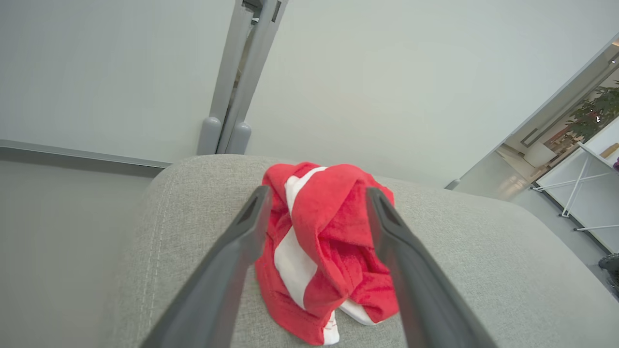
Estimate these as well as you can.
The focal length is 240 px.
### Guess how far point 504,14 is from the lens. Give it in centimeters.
55.0

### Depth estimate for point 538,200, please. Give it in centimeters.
286.5

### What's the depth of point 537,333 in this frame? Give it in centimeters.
31.3

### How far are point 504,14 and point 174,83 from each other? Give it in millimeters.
777

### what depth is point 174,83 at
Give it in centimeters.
47.4

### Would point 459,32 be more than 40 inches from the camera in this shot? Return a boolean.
false

